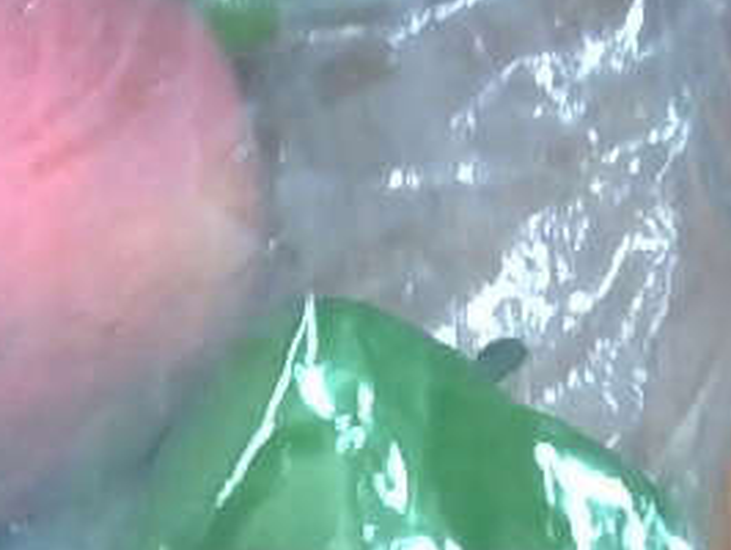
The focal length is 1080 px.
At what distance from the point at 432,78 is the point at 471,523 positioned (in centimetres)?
10.2

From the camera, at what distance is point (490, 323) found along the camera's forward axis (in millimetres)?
184

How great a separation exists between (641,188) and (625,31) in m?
0.030

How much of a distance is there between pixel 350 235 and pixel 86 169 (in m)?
0.056

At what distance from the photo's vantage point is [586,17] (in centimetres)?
20.2

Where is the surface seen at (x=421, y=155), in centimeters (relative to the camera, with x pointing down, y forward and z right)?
(-2.0, 18.9, 1.0)

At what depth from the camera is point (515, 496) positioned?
0.112 metres

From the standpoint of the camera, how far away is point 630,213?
19.4cm

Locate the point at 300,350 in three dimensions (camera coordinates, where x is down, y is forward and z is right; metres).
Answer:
(0.008, 0.114, -0.007)

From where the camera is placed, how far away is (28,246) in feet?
0.436

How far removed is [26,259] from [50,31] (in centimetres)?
3.1

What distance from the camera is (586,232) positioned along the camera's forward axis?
192 millimetres

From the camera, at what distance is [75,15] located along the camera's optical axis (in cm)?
14.6

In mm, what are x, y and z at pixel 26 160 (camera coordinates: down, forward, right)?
(-13, 136, -41)

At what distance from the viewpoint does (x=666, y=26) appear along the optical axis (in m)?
0.205

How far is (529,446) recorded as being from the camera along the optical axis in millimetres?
116

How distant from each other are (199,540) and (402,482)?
0.073 ft

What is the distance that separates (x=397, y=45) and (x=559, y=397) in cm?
6.7
